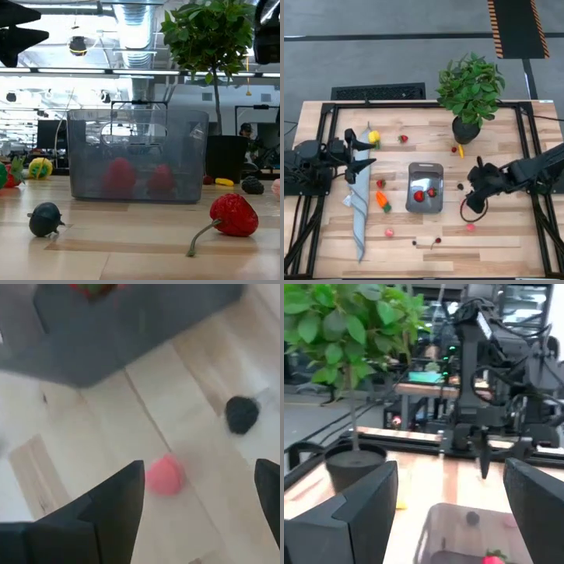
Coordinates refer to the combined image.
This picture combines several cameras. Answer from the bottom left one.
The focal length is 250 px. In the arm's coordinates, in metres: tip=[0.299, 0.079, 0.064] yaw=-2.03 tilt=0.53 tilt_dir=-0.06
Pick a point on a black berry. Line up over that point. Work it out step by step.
Black berry: pixel (242, 414)
Where the gripper would land: (214, 463)
Gap right in the image: about 0.021 m
Gap up in the image: about 0.034 m
Image right, in the arm's axes = (cos(yaw), sin(yaw)) = (cos(-2.03), sin(-2.03)) = (-0.443, -0.896)
Image up, in the arm's axes = (-sin(yaw), cos(yaw)) = (0.896, -0.443)
Move = gap right * image right + gap up * image up = 0.021 * (-0.443, -0.896) + 0.034 * (0.896, -0.443) = (0.021, -0.034) m
Target = tip + move = (0.299, 0.079) + (0.021, -0.034) = (0.320, 0.045) m
Distance to move = sqrt(0.021^2 + (-0.034)^2) = 0.040 m
Lined up before moving (within 0.02 m)? 0.040 >= 0.02, so no
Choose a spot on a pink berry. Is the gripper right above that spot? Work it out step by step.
Pink berry: pixel (163, 475)
Where the gripper would land: (214, 463)
Gap right in the image: about -0.032 m
Gap up in the image: about -0.007 m
Image right, in the arm's axes = (cos(yaw), sin(yaw)) = (cos(-2.03), sin(-2.03)) = (-0.443, -0.896)
Image up, in the arm's axes = (-sin(yaw), cos(yaw)) = (0.896, -0.443)
Move = gap right * image right + gap up * image up = -0.032 * (-0.443, -0.896) + (-0.007) * (0.896, -0.443) = (0.008, 0.032) m
Target = tip + move = (0.299, 0.079) + (0.008, 0.032) = (0.307, 0.111) m
Distance to move = sqrt(0.008^2 + 0.032^2) = 0.033 m
Lined up (within 0.02 m)? 0.033 >= 0.02, so no
